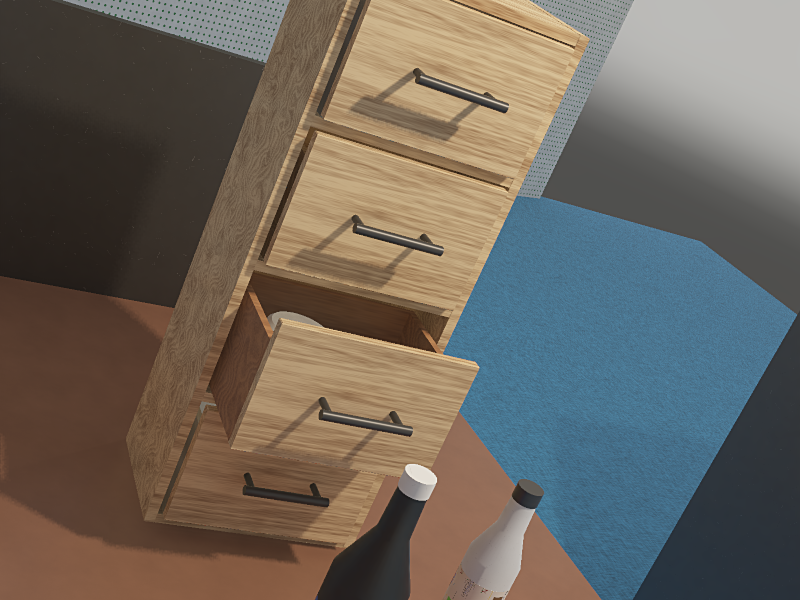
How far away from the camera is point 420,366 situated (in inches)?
48.30

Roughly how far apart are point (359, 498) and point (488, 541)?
0.20 metres

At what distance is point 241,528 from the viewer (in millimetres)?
1375

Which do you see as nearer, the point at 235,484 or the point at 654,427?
the point at 235,484

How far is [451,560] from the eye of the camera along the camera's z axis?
152.7 centimetres

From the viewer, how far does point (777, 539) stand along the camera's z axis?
2.14 meters

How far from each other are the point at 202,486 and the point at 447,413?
0.29m

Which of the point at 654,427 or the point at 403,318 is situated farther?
the point at 654,427

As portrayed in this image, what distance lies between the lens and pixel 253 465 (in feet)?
4.39

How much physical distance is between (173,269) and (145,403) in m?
0.44

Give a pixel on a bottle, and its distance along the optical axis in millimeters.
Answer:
[497,550], 1269 millimeters

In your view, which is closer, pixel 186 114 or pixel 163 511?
pixel 163 511

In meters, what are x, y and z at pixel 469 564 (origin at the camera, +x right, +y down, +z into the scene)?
(0.074, 0.283, 1.283)

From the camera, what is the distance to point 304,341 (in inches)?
45.99

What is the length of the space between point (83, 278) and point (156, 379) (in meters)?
0.43

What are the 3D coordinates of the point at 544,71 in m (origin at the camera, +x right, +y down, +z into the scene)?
(0.147, -0.233, 1.222)

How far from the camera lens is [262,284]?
131.6 centimetres

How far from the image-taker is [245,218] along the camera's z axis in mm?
1258
